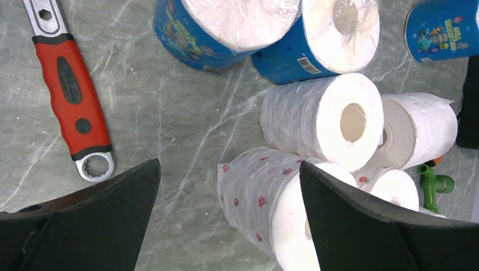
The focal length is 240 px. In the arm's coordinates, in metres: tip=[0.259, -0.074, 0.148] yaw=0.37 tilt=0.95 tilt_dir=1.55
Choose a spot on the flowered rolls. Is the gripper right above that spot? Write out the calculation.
Flowered rolls: at (255, 197)
Where the gripper would land: (174, 148)
Gap right in the image ≈ 0.056 m
Gap up in the image ≈ -0.041 m
Image right, in the arm's axes = (cos(yaw), sin(yaw)) = (cos(0.37), sin(0.37)) = (0.932, 0.362)
Image up, in the arm's axes = (-sin(yaw), cos(yaw)) = (-0.362, 0.932)
Move = gap right * image right + gap up * image up = 0.056 * (0.932, 0.362) + (-0.041) * (-0.362, 0.932) = (0.067, -0.018) m
Target = tip + move = (0.259, -0.074) + (0.067, -0.018) = (0.326, -0.092) m
Distance to move = sqrt(0.067^2 + (-0.018)^2) = 0.069 m
Lined up (within 0.02 m)? 0.069 >= 0.02, so no
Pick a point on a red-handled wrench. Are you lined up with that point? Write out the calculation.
Red-handled wrench: at (70, 96)
Where the gripper would land: (174, 148)
Gap right in the image ≈ -0.094 m
Gap up in the image ≈ 0.050 m
Image right, in the arm's axes = (cos(yaw), sin(yaw)) = (cos(0.37), sin(0.37)) = (0.932, 0.362)
Image up, in the arm's axes = (-sin(yaw), cos(yaw)) = (-0.362, 0.932)
Move = gap right * image right + gap up * image up = -0.094 * (0.932, 0.362) + 0.050 * (-0.362, 0.932) = (-0.106, 0.013) m
Target = tip + move = (0.259, -0.074) + (-0.106, 0.013) = (0.153, -0.061) m
Distance to move = sqrt((-0.106)^2 + 0.013^2) = 0.107 m
Lined up (within 0.02 m)? 0.107 >= 0.02, so no
